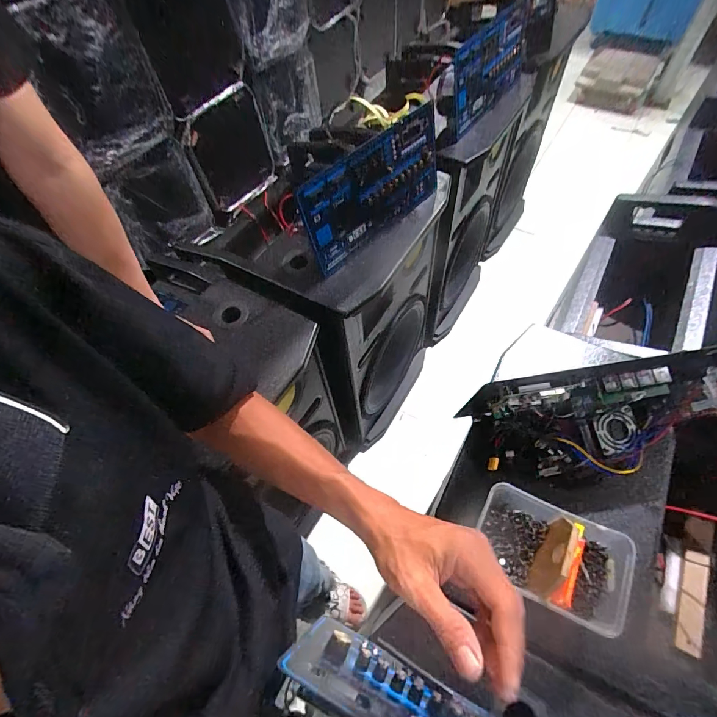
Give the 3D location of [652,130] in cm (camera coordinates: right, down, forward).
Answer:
(164.6, -126.3, 216.5)

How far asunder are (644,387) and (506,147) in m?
1.180

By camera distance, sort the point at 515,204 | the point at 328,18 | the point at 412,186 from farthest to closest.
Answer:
the point at 515,204
the point at 328,18
the point at 412,186

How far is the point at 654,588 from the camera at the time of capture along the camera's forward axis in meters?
0.662

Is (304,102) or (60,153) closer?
(60,153)

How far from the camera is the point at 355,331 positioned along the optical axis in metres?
0.859

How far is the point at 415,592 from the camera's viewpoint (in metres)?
0.254

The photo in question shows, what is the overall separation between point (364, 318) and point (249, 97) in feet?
3.409

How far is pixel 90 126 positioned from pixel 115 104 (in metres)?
0.087

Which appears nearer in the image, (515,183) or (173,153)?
(173,153)

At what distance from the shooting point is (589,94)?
7.338 feet

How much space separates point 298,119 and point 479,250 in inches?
34.23

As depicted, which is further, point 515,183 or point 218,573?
point 515,183

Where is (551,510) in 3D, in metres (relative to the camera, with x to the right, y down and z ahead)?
(0.243, 0.192, 0.462)

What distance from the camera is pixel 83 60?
983mm

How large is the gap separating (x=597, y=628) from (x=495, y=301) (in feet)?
5.759

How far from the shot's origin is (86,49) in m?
0.980

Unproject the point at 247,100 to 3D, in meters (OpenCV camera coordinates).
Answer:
(-0.386, -0.899, 1.416)

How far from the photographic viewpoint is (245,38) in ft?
4.197

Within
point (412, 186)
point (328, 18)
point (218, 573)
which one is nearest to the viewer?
point (218, 573)

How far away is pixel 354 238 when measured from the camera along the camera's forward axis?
31.40 inches

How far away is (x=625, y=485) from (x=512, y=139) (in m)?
1.266

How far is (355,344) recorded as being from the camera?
0.901 metres
